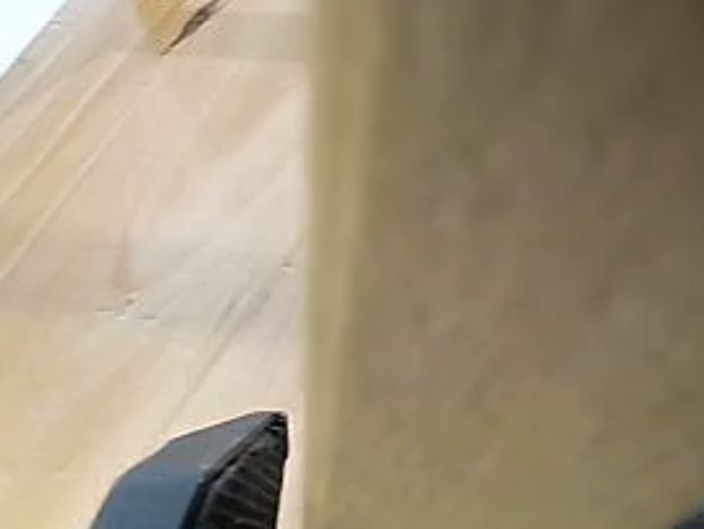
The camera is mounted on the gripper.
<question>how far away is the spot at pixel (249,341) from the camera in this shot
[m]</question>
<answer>Approx. 0.153 metres</answer>
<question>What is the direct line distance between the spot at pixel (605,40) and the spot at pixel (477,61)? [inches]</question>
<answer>Approx. 0.2 inches</answer>
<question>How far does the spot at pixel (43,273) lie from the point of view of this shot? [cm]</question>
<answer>Approx. 17.9 centimetres</answer>
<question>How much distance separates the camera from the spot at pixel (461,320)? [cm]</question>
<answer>Approx. 4.3 centimetres</answer>
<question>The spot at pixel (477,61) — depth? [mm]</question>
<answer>Approx. 33 millimetres</answer>
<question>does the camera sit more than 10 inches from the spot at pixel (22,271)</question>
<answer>Nope</answer>
